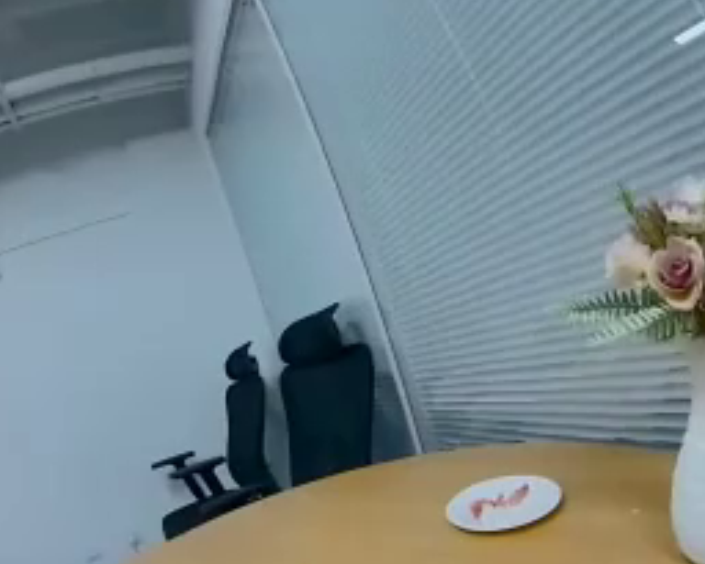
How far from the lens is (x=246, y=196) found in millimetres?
1915

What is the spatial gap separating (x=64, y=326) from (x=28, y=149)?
1121 millimetres

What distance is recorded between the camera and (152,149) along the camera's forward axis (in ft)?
7.73

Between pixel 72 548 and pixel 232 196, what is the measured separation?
6.780 ft

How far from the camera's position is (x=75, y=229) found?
2.07 metres

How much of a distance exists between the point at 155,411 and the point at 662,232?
2220mm

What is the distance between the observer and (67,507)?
64.51 inches

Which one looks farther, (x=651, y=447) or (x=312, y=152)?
(x=312, y=152)

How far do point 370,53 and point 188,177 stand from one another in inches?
68.53

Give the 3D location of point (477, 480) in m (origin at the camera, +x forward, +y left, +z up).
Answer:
(0.598, -0.206, -0.302)

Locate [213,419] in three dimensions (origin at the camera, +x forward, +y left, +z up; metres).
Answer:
(2.063, 0.749, -0.721)

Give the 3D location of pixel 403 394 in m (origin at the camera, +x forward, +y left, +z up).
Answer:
(1.111, -0.144, -0.303)

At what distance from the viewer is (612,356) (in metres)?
0.60

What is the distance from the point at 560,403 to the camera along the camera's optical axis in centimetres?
70.1

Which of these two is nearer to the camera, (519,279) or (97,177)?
(519,279)

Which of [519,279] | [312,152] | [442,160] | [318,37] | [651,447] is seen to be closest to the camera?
[651,447]

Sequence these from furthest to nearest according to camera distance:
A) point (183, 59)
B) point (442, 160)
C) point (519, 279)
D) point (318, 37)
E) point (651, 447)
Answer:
point (183, 59) → point (318, 37) → point (442, 160) → point (519, 279) → point (651, 447)

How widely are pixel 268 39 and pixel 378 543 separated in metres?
1.46

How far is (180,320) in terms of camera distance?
2.14 m

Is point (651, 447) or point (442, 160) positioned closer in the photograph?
point (651, 447)

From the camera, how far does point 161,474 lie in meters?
1.88

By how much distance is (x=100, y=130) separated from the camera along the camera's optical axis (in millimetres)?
2280

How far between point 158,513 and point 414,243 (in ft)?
6.33
